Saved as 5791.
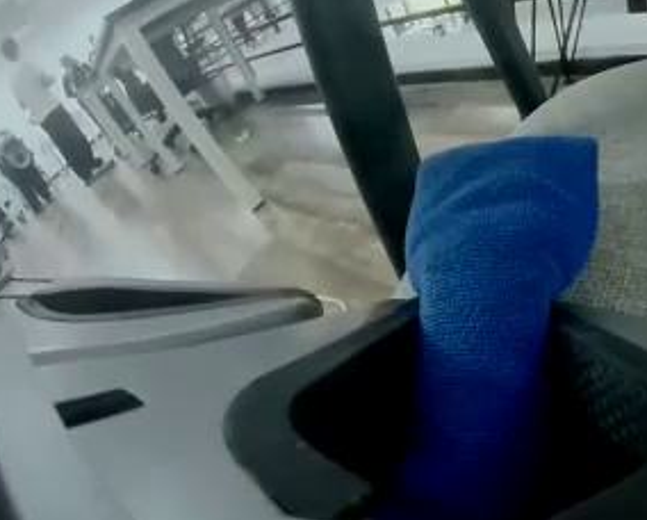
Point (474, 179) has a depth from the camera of 9.8 cm.
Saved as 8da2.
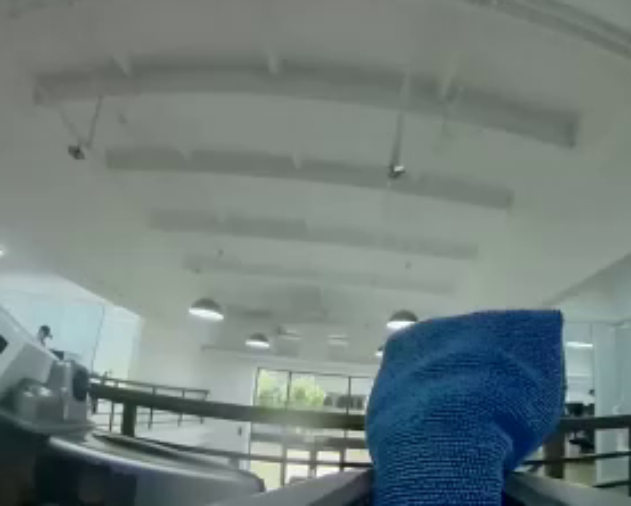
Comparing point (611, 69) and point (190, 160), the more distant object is point (190, 160).
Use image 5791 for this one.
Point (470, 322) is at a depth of 8.5 cm.
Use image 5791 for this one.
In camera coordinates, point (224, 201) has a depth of 152.4 cm.
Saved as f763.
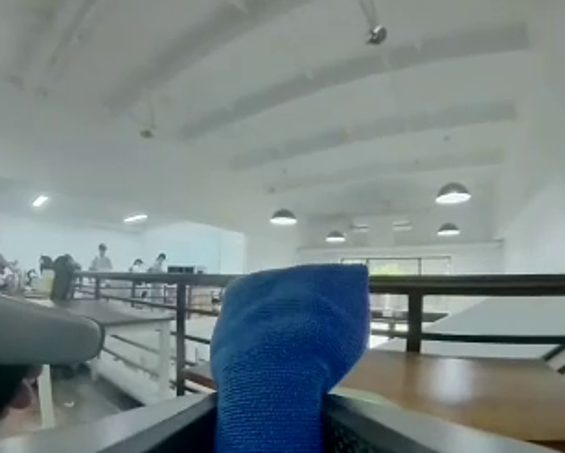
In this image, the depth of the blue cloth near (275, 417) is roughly 7.2 cm.
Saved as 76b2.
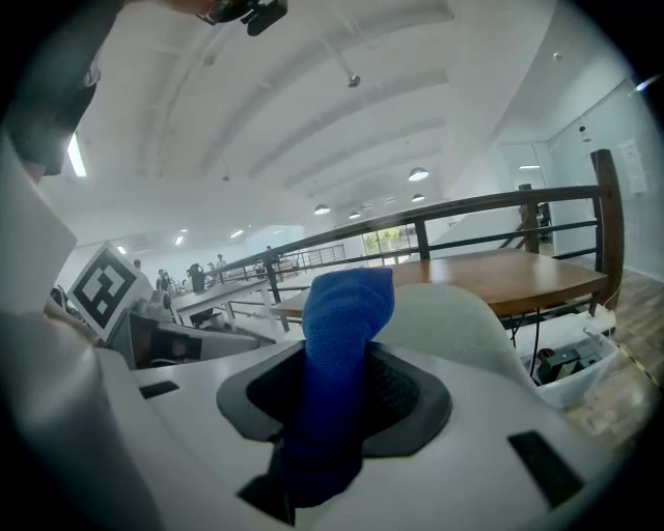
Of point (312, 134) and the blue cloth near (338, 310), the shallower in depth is the blue cloth near (338, 310).
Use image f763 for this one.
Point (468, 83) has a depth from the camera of 317.7 cm.
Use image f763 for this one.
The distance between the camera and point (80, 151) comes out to 378.5 cm.
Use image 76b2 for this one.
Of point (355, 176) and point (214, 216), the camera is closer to point (214, 216).
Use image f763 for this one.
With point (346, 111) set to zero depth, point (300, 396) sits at -399.3 cm.
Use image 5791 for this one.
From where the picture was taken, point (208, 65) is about 226.0 cm away.
